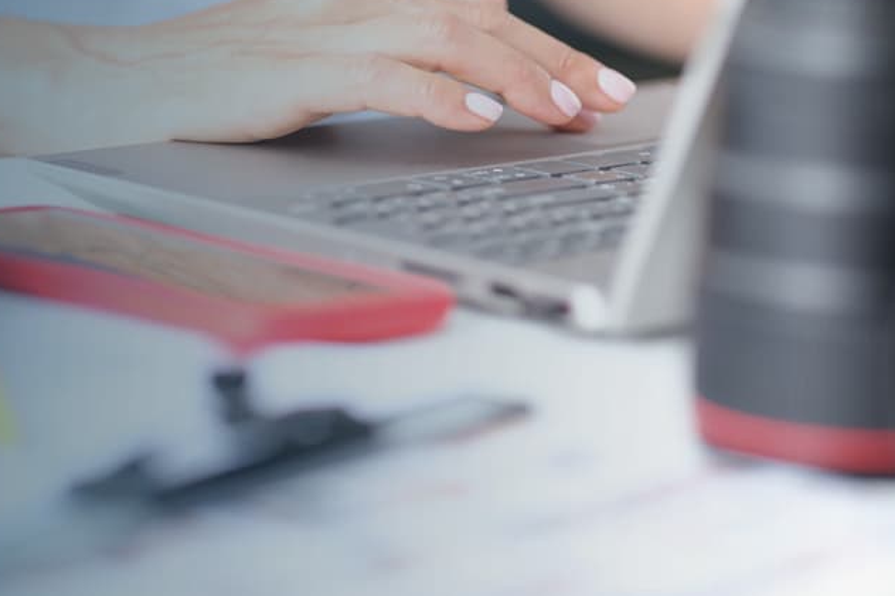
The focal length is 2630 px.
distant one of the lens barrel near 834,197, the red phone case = red phone case
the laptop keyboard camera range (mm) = 787
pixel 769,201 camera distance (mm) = 565
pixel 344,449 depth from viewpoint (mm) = 589
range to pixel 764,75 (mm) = 564
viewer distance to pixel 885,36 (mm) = 553
